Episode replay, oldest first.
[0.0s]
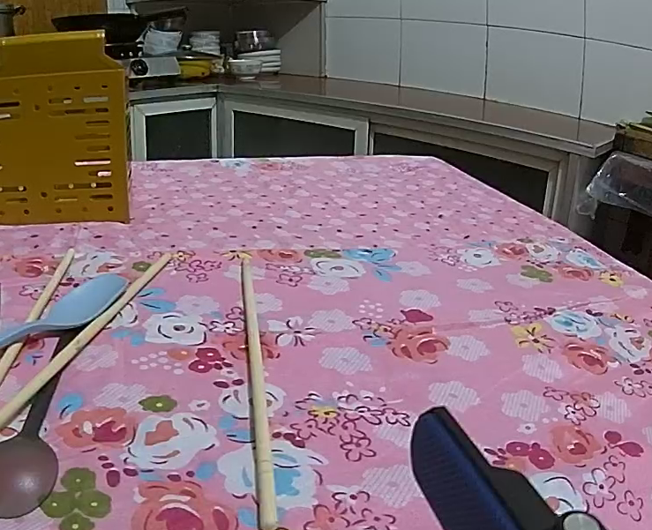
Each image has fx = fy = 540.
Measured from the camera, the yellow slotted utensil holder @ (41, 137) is 389 mm away.
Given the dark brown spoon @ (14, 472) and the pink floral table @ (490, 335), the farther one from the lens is the pink floral table.
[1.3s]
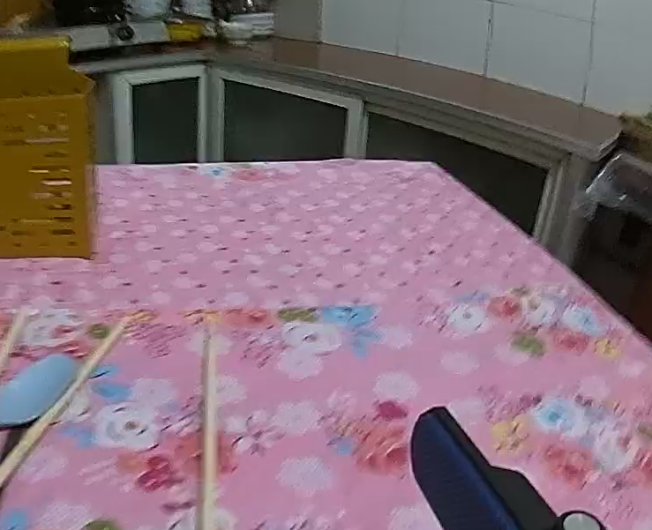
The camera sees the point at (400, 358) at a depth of 341 mm.
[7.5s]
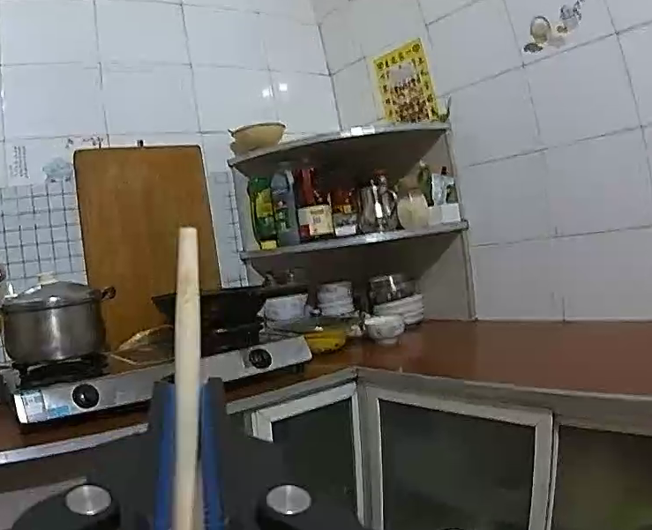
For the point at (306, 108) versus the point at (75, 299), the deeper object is the point at (306, 108).
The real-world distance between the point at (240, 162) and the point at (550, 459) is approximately 1315 mm.
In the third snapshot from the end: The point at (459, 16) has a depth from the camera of 1603 mm.
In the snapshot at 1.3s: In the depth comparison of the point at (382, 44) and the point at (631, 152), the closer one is the point at (631, 152).
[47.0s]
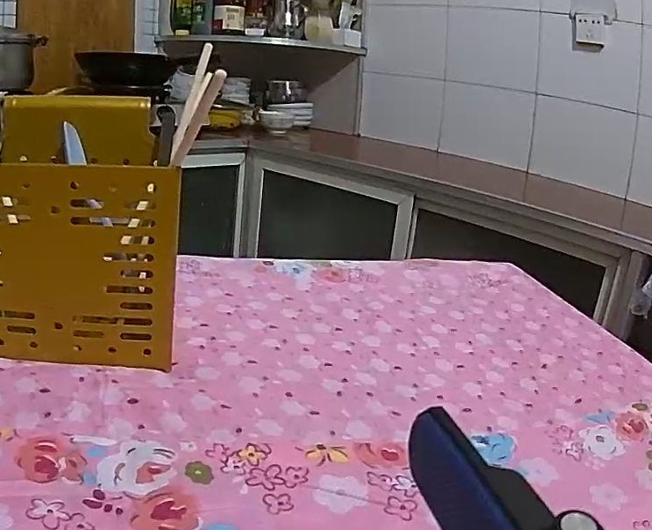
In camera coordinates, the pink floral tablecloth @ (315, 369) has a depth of 361 mm.
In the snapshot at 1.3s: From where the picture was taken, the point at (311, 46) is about 1782 mm away.
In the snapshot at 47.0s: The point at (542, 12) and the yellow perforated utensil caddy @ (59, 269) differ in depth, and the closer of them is the yellow perforated utensil caddy @ (59, 269).
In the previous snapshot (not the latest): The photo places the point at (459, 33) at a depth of 1618 mm.
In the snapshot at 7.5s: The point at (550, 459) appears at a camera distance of 919 mm.
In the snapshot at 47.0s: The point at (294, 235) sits 1479 mm from the camera.
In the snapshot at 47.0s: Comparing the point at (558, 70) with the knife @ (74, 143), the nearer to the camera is the knife @ (74, 143).
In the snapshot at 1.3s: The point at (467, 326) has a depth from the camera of 382 mm.
